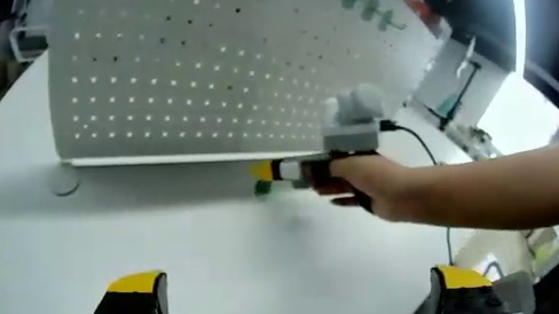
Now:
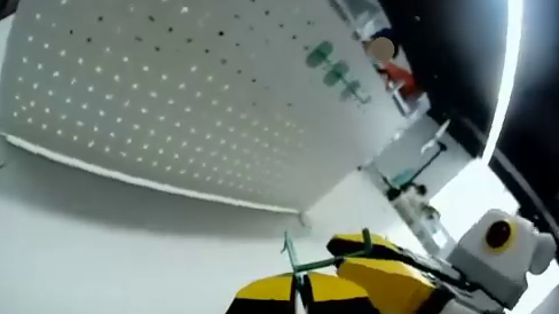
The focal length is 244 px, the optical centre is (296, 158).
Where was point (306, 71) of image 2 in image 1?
[344, 13]
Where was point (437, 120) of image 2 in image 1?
[462, 42]
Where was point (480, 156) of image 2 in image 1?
[514, 70]
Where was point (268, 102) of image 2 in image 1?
[320, 48]
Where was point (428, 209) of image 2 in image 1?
[478, 132]
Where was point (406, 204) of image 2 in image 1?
[455, 132]
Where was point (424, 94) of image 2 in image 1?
[442, 19]
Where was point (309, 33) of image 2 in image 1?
out of view
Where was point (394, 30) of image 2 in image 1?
out of view
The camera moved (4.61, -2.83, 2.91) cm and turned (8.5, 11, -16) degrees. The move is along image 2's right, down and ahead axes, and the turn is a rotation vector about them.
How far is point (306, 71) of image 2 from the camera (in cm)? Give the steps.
In image 1: (344, 13)
Lens distortion: too large to triangulate
Depth by eye ≈ 32.7 cm
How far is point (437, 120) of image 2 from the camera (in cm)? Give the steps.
In image 1: (462, 42)
Lens distortion: too large to triangulate
Depth by eye ≈ 466.1 cm
